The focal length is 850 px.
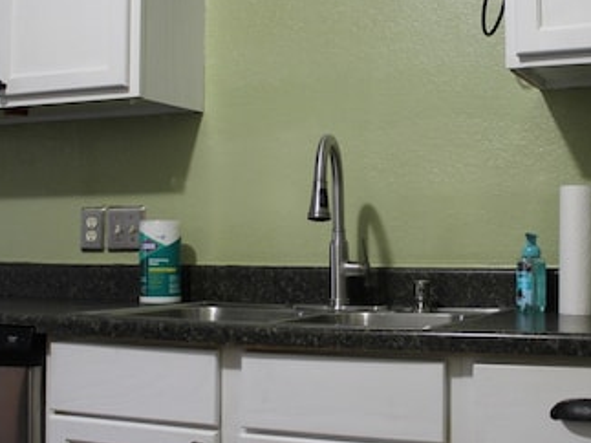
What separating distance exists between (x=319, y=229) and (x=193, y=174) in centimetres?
41

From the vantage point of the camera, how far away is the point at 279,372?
1598mm

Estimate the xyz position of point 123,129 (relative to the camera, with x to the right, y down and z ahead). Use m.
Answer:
(-0.48, -0.26, 2.48)

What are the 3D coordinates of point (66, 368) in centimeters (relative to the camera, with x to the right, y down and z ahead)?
(-47, 30, 185)

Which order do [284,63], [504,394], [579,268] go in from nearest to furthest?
[504,394] < [579,268] < [284,63]

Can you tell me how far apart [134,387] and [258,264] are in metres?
0.61

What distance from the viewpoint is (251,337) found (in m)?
1.60

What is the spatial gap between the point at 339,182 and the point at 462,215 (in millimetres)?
307

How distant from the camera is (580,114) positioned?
1909mm

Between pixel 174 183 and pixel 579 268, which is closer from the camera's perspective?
pixel 579 268

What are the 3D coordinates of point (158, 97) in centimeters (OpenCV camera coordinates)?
(-35, -31, 221)

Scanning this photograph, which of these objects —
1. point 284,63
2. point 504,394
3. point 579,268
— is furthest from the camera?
point 284,63

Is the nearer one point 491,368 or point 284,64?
point 491,368

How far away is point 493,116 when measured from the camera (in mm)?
1998

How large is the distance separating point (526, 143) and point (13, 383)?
1.25 m

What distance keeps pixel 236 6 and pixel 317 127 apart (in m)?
0.42

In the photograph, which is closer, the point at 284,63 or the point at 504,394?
the point at 504,394

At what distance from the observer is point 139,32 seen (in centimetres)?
213

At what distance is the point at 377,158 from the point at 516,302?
0.51 meters

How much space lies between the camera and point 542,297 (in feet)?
6.05

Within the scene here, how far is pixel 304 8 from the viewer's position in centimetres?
224

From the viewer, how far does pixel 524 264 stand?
1828 millimetres

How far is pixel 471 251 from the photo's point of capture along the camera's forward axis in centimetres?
203
